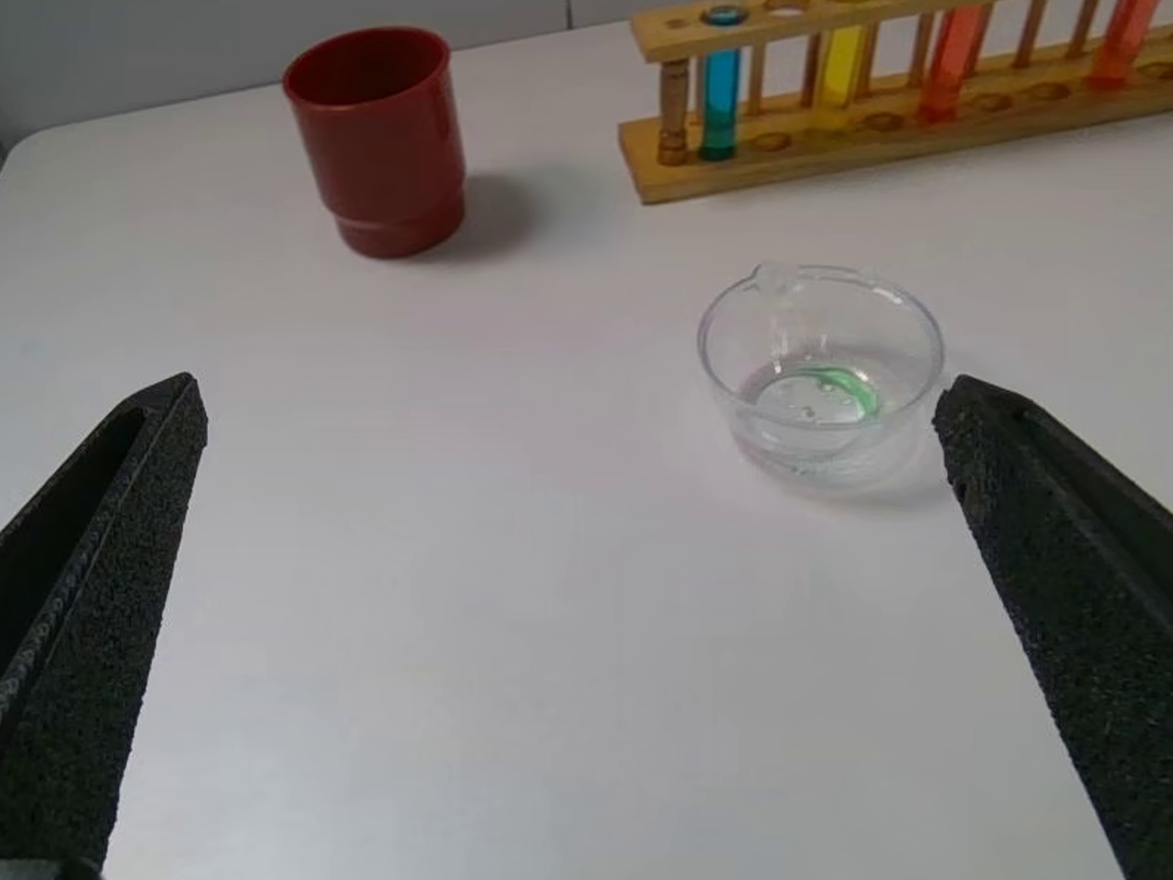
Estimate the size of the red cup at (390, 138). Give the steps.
Real size ~ 11.4 cm
Edge pixels: (354, 33), (428, 246)
Size in the image = sqrt((428 - 354)**2 + (246 - 33)**2) = 225 px
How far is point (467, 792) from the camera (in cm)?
30.3
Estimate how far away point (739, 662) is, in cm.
32.0
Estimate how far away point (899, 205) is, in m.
0.47
